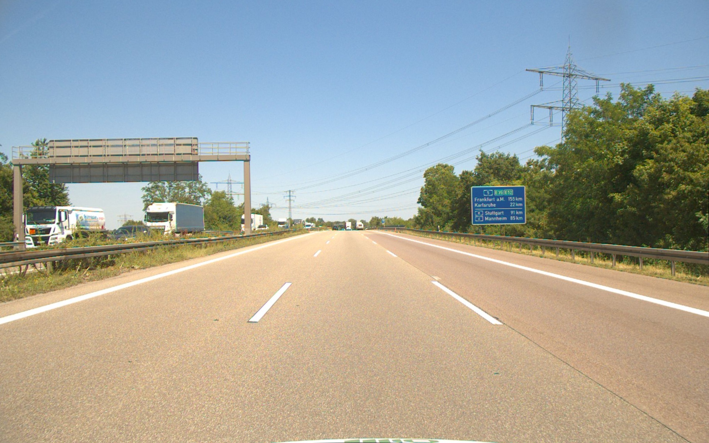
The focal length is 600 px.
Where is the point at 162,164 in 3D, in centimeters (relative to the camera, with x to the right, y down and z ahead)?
(-1680, -433, 5071)

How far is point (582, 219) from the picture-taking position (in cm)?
3415

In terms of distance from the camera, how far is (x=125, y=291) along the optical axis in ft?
43.5

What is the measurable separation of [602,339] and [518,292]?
515 cm

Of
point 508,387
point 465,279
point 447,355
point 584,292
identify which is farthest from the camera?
point 465,279

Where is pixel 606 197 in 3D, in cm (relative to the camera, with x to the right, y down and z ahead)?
(1327, -105, 3215)

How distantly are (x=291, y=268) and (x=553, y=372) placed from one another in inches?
558

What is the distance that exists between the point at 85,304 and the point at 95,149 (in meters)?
43.8

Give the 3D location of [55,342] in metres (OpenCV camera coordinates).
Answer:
(-3.87, 1.51, 7.56)

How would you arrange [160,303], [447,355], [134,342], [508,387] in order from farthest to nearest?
[160,303] → [134,342] → [447,355] → [508,387]

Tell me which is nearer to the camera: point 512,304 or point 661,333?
point 661,333

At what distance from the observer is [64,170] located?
5064cm

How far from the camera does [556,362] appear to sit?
257 inches

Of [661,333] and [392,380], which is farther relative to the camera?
[661,333]

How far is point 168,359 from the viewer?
660 centimetres

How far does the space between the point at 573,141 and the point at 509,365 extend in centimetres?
3066

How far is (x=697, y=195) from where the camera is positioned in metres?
23.7

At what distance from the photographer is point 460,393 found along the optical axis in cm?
538

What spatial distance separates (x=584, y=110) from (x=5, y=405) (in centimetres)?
3776

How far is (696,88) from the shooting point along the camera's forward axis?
29.9 metres

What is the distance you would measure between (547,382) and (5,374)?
539 cm

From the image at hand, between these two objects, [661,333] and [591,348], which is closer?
[591,348]

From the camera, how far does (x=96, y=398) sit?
5.20 metres
